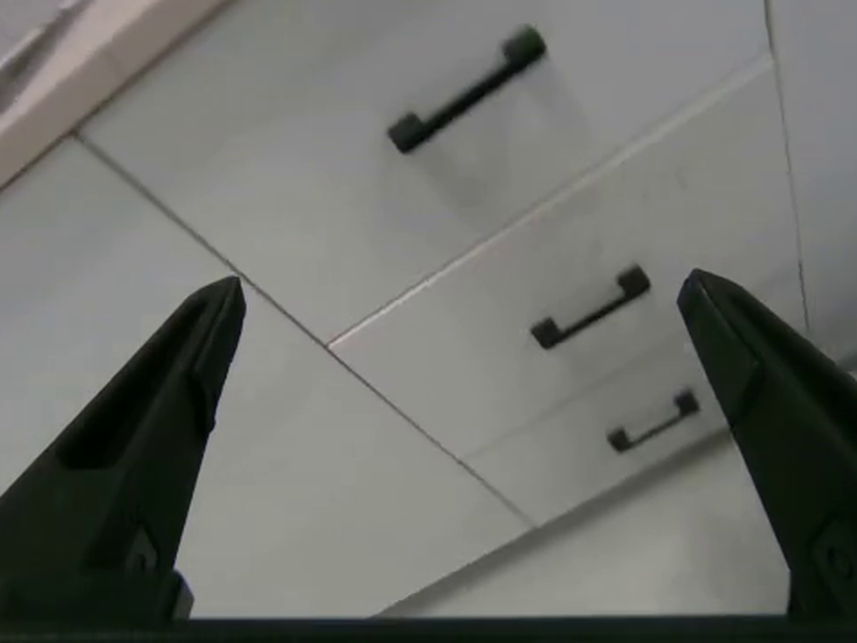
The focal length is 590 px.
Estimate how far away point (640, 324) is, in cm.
47.1
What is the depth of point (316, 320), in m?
0.421
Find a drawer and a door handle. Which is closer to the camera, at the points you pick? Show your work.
Drawer: pixel (679, 208), depth ~ 41.4 cm
Door handle: pixel (413, 131), depth ~ 34.3 cm
Depths: 34.3 < 41.4
Closer: door handle
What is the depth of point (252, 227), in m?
0.371
